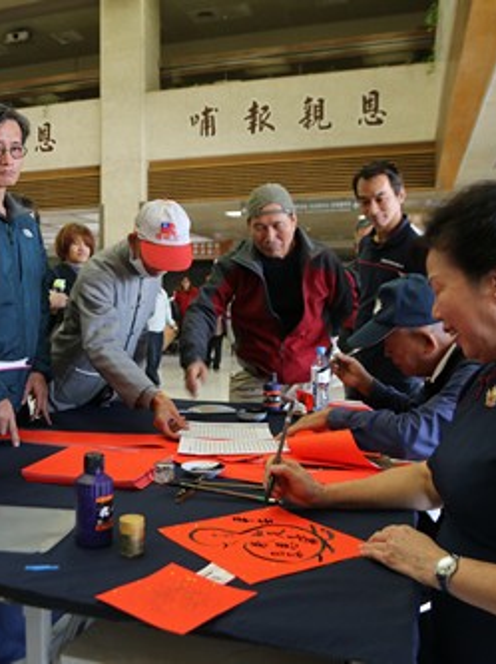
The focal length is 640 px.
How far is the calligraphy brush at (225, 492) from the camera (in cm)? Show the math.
Edges: (175, 483), (275, 500)
True span across the line of sight ≈ 21.4 cm
Apparent span = √((275 − 175)² + (500 − 483)²) = 101 px
Depth = focal length × true span ÷ apparent span = 640 × 21.4 ÷ 101 = 135.6 cm
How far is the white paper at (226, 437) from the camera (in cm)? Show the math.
Edges: (179, 438), (275, 440)
True span across the line of sight ≈ 27.7 cm
Apparent span = √((275 − 179)² + (440 − 438)²) = 96 px
Depth = focal length × true span ÷ apparent span = 640 × 27.7 ÷ 96 = 184.7 cm
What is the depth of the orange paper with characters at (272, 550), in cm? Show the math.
Edges: (159, 529), (361, 543)
True span across the line of sight ≈ 34.5 cm
Apparent span = √((361 − 159)² + (543 − 529)²) = 202 px
Depth = focal length × true span ÷ apparent span = 640 × 34.5 ÷ 202 = 109.3 cm
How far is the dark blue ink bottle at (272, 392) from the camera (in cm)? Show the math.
Edges: (272, 373), (272, 412)
True span across the line of sight ≈ 14.5 cm
Apparent span = 412 − 373 = 39 px
Depth = focal length × true span ÷ apparent span = 640 × 14.5 ÷ 39 = 237.9 cm
